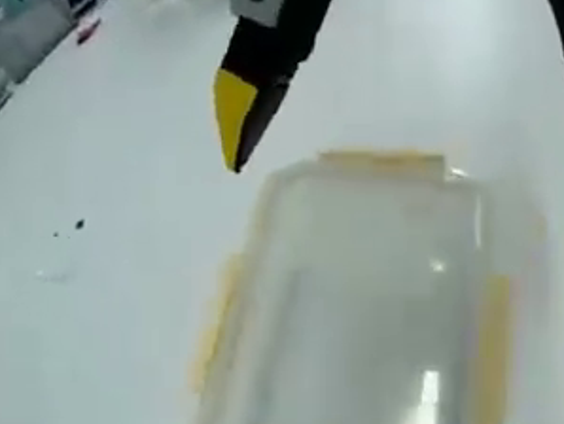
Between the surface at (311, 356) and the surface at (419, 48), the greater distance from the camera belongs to the surface at (419, 48).
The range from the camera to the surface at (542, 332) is one hundred seventy-eight millimetres.
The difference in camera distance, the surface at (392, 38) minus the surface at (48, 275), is sixty-eight millimetres.
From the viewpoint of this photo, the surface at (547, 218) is two hundred twenty millimetres away.
